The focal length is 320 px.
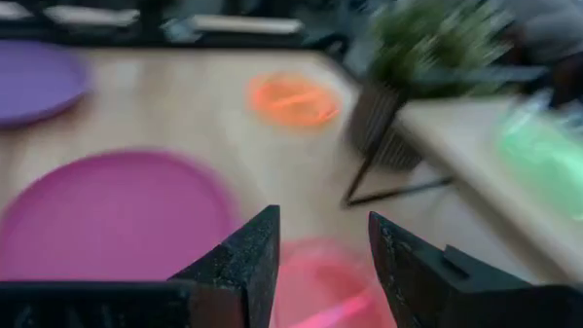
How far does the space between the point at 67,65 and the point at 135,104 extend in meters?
0.114

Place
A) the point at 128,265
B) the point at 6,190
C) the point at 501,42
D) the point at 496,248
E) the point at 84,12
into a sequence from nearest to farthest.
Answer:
1. the point at 128,265
2. the point at 6,190
3. the point at 501,42
4. the point at 496,248
5. the point at 84,12

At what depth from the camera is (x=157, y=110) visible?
1.452 ft

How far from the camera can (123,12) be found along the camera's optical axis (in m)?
0.598

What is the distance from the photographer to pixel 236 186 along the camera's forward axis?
0.371 metres

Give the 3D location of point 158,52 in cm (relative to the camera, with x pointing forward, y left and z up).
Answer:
(56.8, 24.3, 20.4)

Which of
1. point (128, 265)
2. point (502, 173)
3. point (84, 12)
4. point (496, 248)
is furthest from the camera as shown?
point (84, 12)

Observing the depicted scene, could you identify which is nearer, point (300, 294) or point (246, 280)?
point (246, 280)

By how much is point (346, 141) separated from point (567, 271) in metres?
0.322

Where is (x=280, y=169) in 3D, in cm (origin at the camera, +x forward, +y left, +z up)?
(41.0, 1.4, -0.8)

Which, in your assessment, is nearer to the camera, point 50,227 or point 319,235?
point 50,227

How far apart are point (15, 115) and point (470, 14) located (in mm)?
516

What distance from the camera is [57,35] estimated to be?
50.0 cm

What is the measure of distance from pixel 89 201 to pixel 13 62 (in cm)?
29.3

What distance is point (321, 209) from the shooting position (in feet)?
1.231

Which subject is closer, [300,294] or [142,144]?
[300,294]

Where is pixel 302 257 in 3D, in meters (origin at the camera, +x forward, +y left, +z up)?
(0.321, -0.011, -0.095)

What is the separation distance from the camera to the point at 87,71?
43.5cm

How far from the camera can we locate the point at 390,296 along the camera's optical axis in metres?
0.087

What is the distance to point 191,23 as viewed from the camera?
63.0 cm

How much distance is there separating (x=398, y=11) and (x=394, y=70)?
0.219 feet

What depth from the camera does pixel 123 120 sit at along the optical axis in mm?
413

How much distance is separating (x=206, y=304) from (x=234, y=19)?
77.2 centimetres
